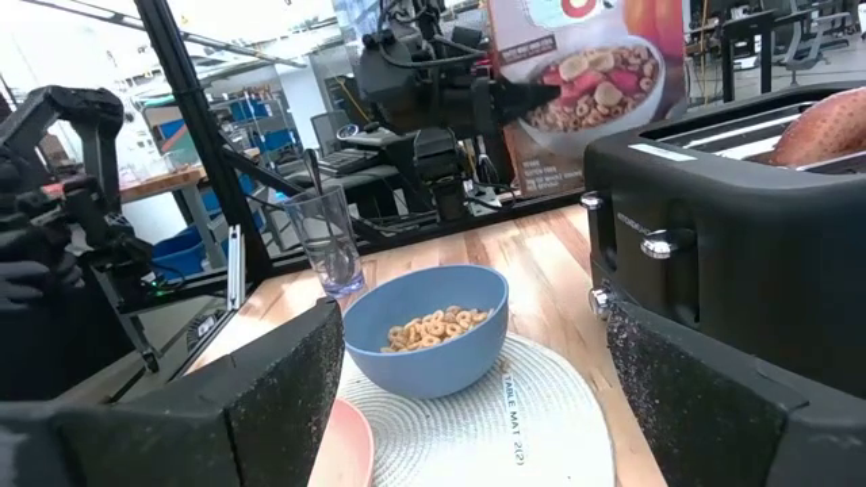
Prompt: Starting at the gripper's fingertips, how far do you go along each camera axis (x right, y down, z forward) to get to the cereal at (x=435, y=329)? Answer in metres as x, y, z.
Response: (-0.011, 0.055, 0.275)

